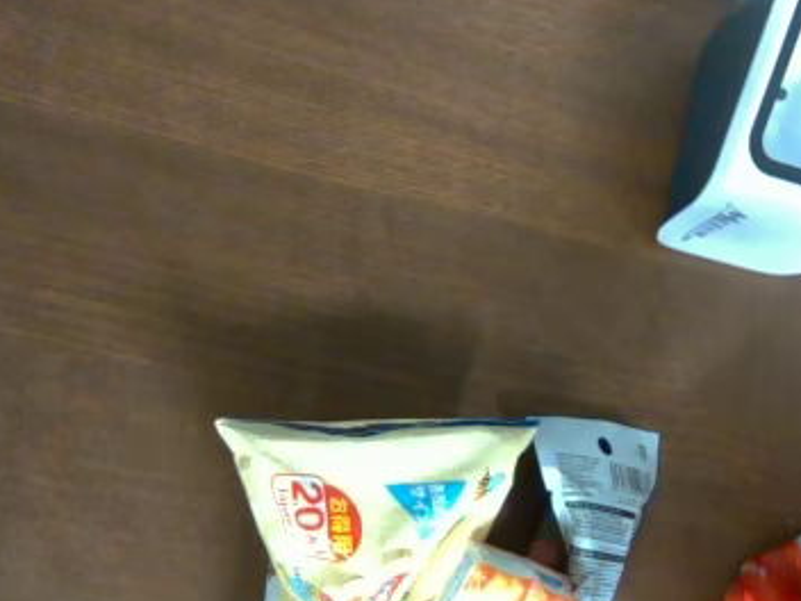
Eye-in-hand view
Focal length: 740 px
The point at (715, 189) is 0.054 m above the table.
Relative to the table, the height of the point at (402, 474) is 0.063 m.
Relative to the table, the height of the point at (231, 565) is 0.000 m.
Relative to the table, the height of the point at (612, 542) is 0.032 m.
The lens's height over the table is 0.349 m.
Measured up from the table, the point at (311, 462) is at 0.070 m.
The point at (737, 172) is 0.063 m above the table.
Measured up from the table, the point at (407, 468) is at 0.062 m.
